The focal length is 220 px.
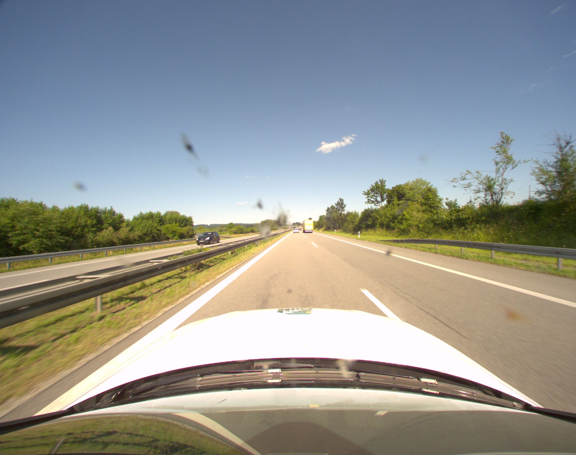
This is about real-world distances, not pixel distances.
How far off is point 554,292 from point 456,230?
1423 centimetres

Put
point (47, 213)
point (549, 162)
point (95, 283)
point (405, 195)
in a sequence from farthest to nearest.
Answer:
point (405, 195)
point (47, 213)
point (549, 162)
point (95, 283)

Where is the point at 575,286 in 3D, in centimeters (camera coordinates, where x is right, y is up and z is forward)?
(704, -147, 536)

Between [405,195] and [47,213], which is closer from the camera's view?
[47,213]

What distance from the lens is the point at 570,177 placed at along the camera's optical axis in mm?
9886

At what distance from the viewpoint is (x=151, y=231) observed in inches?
1425

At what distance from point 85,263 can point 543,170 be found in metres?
26.1

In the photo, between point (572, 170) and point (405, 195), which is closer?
point (572, 170)

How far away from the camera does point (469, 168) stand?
15370mm

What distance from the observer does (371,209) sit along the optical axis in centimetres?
3891

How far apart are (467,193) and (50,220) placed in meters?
38.5

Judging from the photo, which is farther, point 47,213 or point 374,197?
point 374,197

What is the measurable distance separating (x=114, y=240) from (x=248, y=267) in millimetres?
29823

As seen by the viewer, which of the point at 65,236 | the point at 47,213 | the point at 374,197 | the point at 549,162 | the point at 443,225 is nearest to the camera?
the point at 549,162

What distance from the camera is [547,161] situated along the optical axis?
1144cm

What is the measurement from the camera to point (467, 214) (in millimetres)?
15363

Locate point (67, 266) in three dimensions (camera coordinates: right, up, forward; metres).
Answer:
(-13.23, -2.32, 12.69)

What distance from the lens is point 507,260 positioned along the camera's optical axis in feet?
27.6

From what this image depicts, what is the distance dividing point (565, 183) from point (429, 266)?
9.66m

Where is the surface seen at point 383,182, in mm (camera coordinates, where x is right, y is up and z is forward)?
(14691, 6913, 34484)

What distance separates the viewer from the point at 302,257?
1139 centimetres

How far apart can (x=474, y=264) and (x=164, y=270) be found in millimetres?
10961

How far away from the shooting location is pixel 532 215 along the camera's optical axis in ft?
40.8
